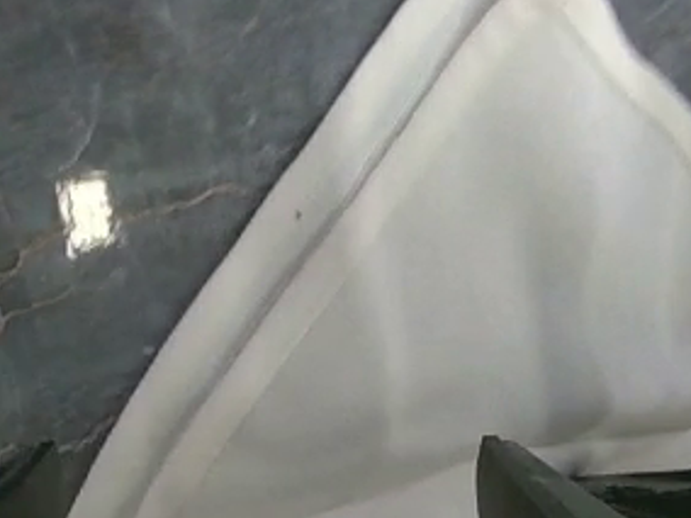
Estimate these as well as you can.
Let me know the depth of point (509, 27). 21.3 cm
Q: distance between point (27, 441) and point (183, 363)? 3.2 cm
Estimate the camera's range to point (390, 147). 20.0 cm
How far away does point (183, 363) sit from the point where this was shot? 17.9 cm
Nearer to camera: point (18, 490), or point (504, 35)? point (18, 490)
